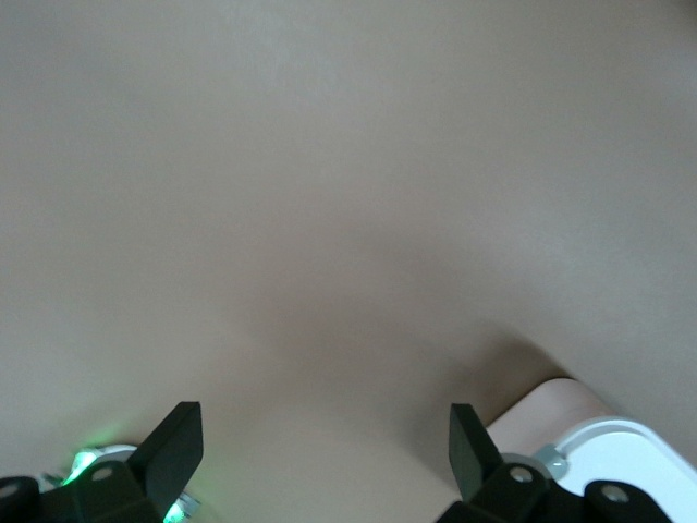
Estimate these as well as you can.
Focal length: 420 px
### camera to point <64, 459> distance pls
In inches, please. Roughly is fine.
Approximately 27 in.

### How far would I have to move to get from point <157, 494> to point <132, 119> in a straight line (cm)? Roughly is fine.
~53 cm

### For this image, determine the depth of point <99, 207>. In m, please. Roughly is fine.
0.57 m, roughly.

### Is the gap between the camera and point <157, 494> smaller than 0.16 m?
yes

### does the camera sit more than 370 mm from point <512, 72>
yes

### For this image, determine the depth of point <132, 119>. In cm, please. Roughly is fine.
It's roughly 53 cm from the lens.

